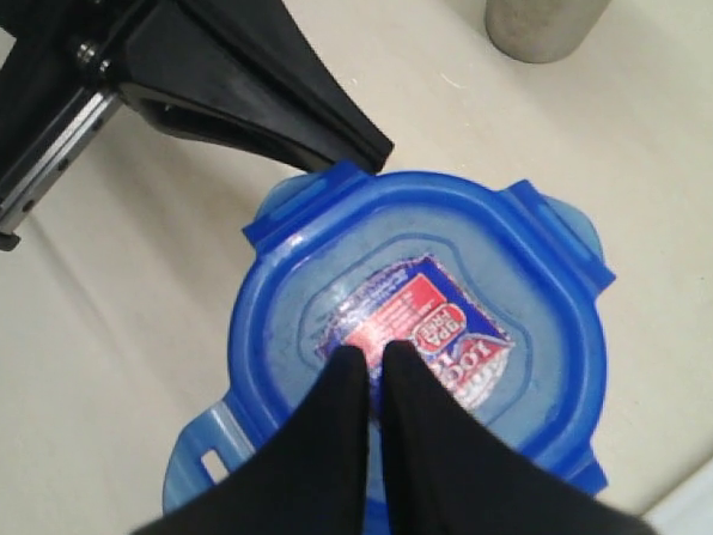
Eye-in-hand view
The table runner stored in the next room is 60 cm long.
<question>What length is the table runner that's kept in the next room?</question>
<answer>60 cm</answer>
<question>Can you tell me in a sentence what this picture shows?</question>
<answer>A blue plastic container lid with a red, white and blue label under it sits on a pale surface, with black gripper parts reaching in from the upper left and the bottom.</answer>
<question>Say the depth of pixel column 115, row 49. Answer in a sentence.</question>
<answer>From the lens, pixel column 115, row 49 is about 14.3 cm away.</answer>
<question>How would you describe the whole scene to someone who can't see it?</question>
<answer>The view looks down on a pale, cream-coloured surface with a blue, clip-style container lid near the middle and a colourful printed label showing on it. Black gripper parts come in from the upper left and the bottom edge. The lower part of a grey metallic object is visible at the top, and a white object pokes in at the lower right corner.</answer>
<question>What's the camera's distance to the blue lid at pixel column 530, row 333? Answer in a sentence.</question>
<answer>The blue lid at pixel column 530, row 333 lies at roughly 13.6 cm from the camera.</answer>
